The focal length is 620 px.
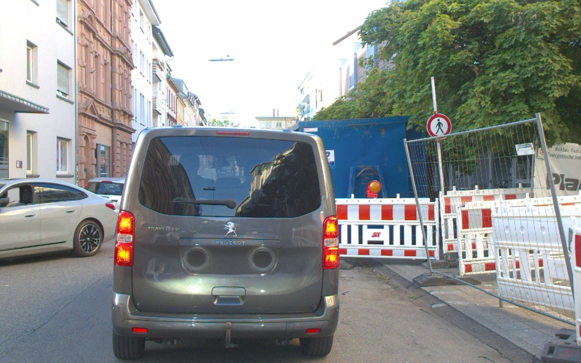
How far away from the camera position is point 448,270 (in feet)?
32.7

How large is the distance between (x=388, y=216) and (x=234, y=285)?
251 inches

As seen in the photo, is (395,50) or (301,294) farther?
(395,50)

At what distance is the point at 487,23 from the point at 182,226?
742 cm

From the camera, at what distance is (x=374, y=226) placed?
12.5 meters

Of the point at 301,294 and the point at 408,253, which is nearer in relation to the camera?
the point at 301,294

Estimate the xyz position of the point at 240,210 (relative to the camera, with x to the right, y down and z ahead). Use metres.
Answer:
(-0.39, 0.21, 4.79)

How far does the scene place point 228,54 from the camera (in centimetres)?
3195

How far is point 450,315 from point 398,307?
73 cm

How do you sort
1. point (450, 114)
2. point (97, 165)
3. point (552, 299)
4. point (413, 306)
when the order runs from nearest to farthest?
point (552, 299) → point (413, 306) → point (450, 114) → point (97, 165)

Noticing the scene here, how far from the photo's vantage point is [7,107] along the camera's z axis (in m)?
17.8

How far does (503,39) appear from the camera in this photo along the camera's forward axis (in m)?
9.86

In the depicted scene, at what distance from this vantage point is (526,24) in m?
9.72

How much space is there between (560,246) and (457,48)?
675 cm

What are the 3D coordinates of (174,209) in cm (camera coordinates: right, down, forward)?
(-88, 20, 469)

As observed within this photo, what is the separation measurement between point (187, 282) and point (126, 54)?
32771mm

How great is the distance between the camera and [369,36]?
501 inches

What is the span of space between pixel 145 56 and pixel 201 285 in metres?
43.3

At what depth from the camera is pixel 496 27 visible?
33.4 feet

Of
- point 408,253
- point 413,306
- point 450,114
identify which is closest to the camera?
point 413,306

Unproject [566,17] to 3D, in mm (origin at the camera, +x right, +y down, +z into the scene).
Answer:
(4176, -2375, 9504)

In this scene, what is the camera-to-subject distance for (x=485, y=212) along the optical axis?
29.2 feet

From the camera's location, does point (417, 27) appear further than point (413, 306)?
Yes
